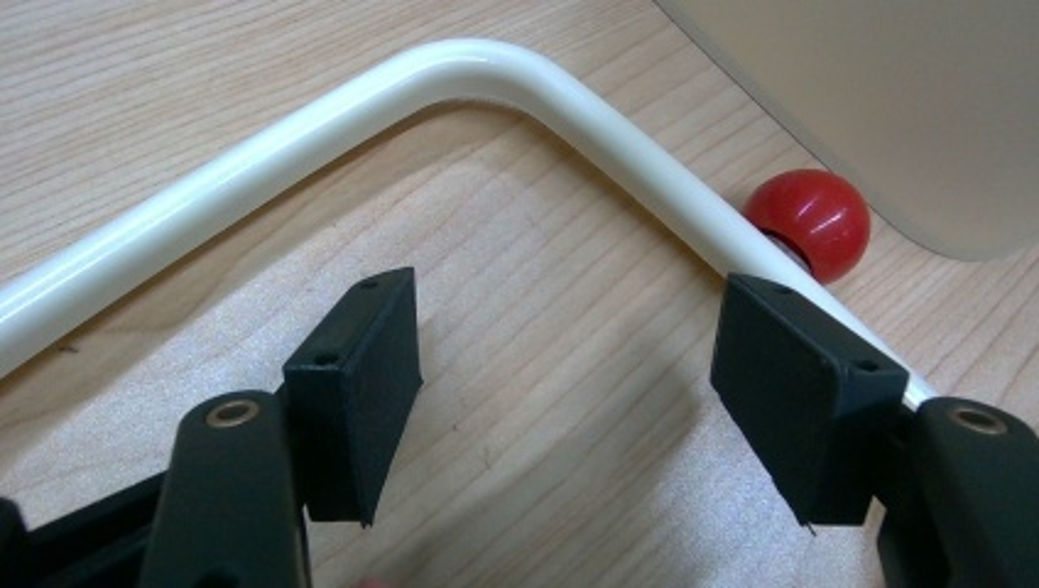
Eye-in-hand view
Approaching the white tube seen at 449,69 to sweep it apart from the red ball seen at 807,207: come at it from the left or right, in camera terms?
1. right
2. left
1
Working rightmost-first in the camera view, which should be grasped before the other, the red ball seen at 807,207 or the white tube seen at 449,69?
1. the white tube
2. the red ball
2
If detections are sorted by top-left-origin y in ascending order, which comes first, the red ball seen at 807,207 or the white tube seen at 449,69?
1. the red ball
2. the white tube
2
